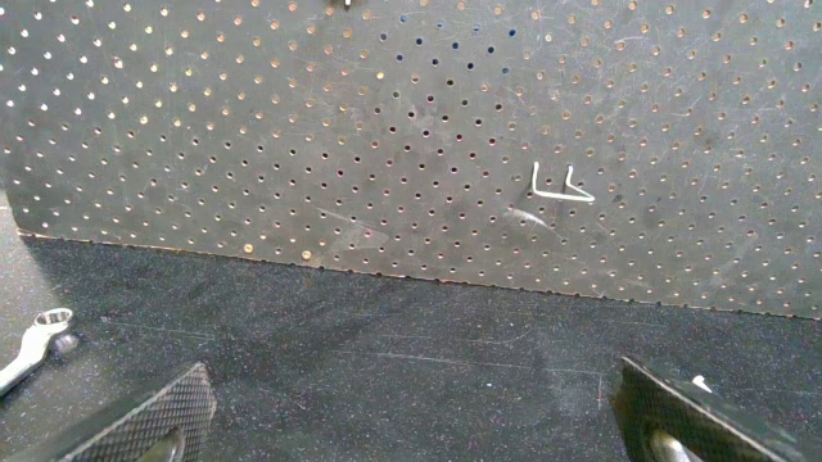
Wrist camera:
1. How much further along its pointing direction must the tool tip go to reach the level of the wrench, in m? Digits only.
0.147
2. Is the pegboard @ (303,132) inside 0.4 m of the manipulator's finger tips?
yes
3. Which way, and how far, should the hand shift sideways to be centered on the wrench, in m?
0.259 left
